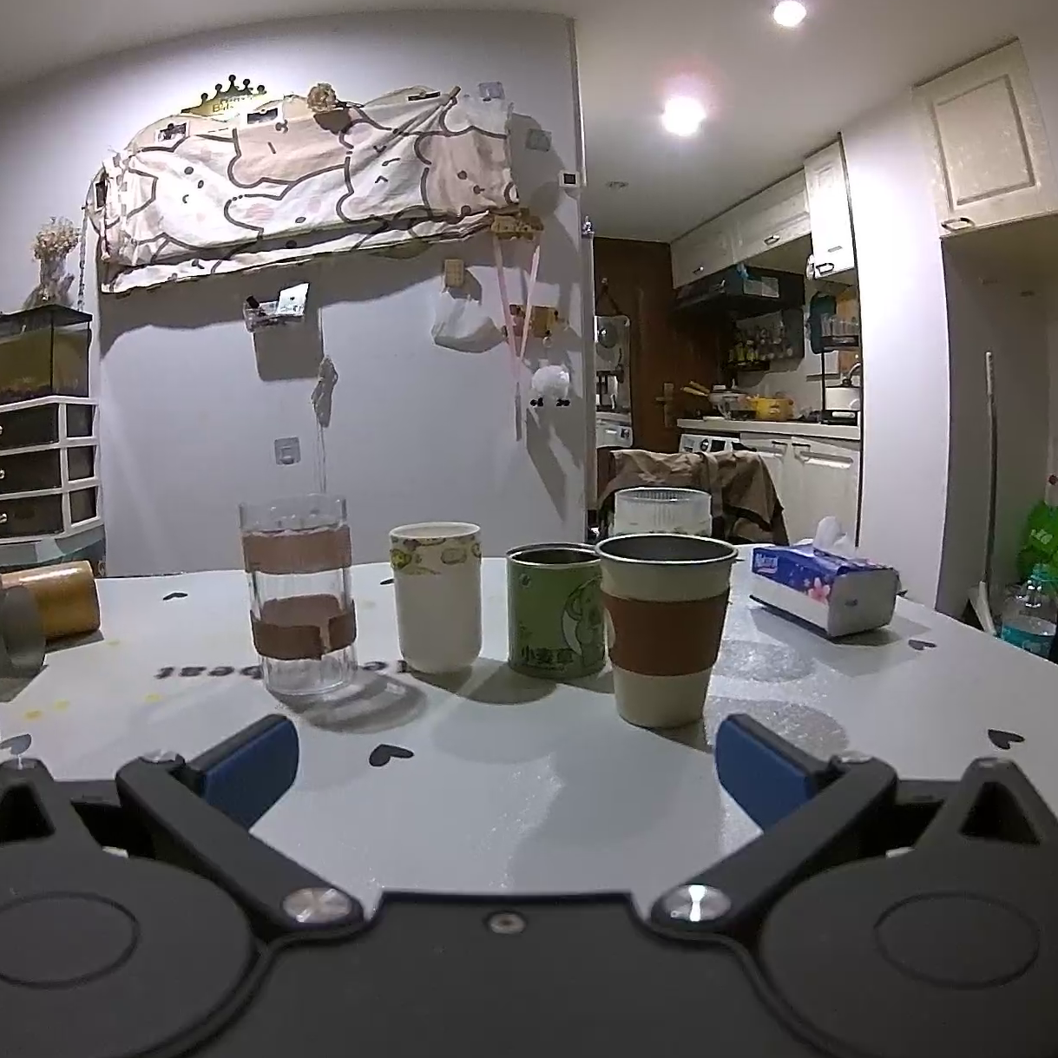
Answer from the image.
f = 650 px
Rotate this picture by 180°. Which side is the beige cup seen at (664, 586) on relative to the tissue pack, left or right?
right
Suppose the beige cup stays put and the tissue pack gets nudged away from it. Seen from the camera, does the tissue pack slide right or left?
right
